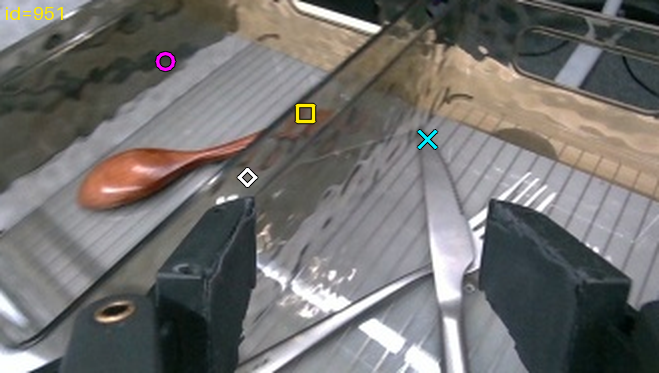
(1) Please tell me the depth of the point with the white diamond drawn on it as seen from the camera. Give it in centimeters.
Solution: 18.0 cm
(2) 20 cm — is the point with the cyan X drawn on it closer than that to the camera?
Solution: no
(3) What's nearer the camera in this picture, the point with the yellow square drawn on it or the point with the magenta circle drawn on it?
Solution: the point with the yellow square drawn on it
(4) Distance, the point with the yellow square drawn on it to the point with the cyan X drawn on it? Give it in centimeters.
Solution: 10.7 cm
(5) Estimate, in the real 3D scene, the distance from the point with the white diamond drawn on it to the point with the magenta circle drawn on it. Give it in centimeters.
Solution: 19.5 cm
